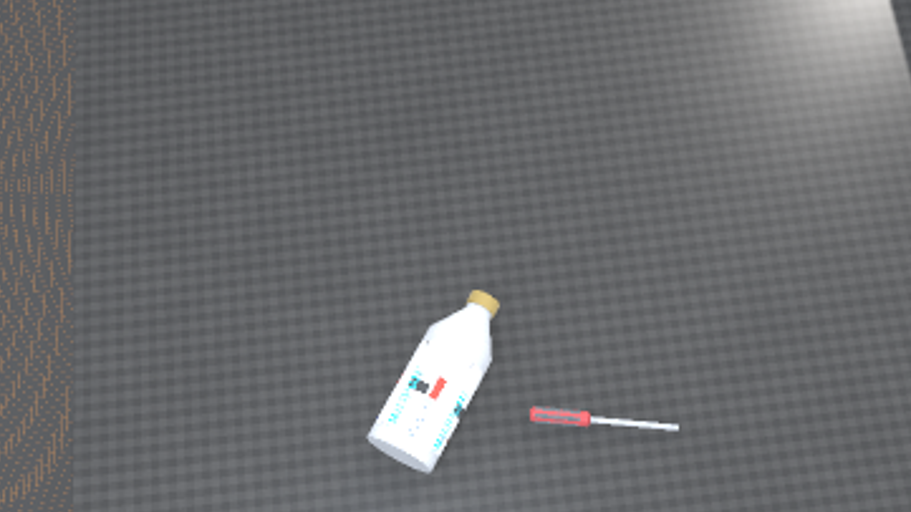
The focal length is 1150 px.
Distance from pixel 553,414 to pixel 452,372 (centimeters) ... 10.9
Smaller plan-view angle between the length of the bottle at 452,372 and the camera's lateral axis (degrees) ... 62
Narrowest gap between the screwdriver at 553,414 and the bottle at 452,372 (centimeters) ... 5.5
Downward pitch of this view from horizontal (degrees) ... 67
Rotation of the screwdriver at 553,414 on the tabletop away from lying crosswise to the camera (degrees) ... 7
